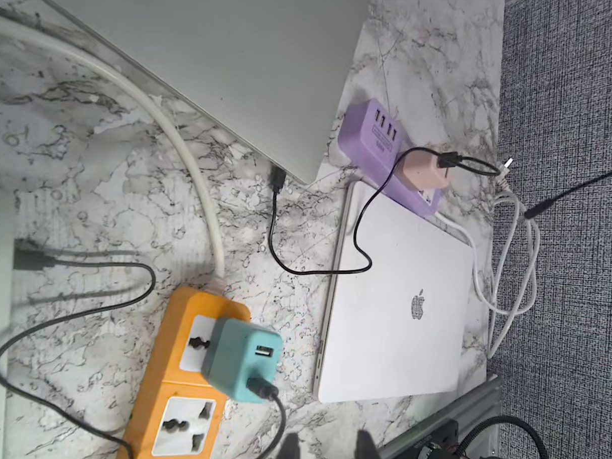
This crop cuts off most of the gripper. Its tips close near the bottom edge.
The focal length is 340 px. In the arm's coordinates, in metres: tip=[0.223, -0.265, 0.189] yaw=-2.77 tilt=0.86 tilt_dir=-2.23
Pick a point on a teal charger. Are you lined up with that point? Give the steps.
Teal charger: pixel (245, 348)
Going straight down, the gripper lands at: (130, 327)
Offset right in the image ≈ 0.040 m
Offset up in the image ≈ -0.006 m
Image right, in the arm's axes = (cos(yaw), sin(yaw)) = (cos(-2.77), sin(-2.77)) = (-0.932, -0.363)
Image up, in the arm's axes = (-sin(yaw), cos(yaw)) = (0.363, -0.932)
Move = offset right × image right + offset up × image up = 0.040 × (-0.932, -0.363) + (-0.006) × (0.363, -0.932) = (-0.039, -0.009) m
New position = tip + move = (0.223, -0.265) + (-0.039, -0.009) = (0.184, -0.274) m
Distance to move = √((-0.039)² + (-0.009)²) = 0.040 m
Lined up (within 0.02 m)? 0.040 ≥ 0.02, so no
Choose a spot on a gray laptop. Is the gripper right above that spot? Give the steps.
Gray laptop: pixel (241, 24)
Going straight down, the gripper lands at: (130, 327)
Offset right in the image ≈ 0.076 m
Offset up in the image ≈ 0.200 m
Image right, in the arm's axes = (cos(yaw), sin(yaw)) = (cos(-2.77), sin(-2.77)) = (-0.932, -0.363)
Image up, in the arm's axes = (-sin(yaw), cos(yaw)) = (0.363, -0.932)
Move = offset right × image right + offset up × image up = 0.076 × (-0.932, -0.363) + 0.200 × (0.363, -0.932) = (0.002, -0.214) m
New position = tip + move = (0.223, -0.265) + (0.002, -0.214) = (0.225, -0.479) m
Distance to move = √(0.002² + (-0.214)²) = 0.214 m
Lined up (within 0.02 m)? 0.214 ≥ 0.02, so no
